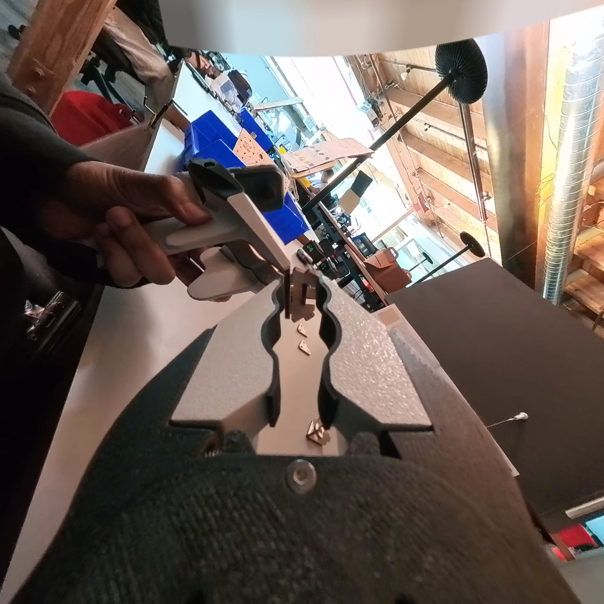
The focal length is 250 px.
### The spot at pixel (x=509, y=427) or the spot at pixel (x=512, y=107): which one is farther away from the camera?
spot at pixel (x=512, y=107)

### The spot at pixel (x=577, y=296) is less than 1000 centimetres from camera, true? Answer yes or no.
yes

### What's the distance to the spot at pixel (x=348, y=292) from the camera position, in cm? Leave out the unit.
356

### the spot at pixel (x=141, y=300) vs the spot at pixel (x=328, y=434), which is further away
spot at pixel (x=328, y=434)

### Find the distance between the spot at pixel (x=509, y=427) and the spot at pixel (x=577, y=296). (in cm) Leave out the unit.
582

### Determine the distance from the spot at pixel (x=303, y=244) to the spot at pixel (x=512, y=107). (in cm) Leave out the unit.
284

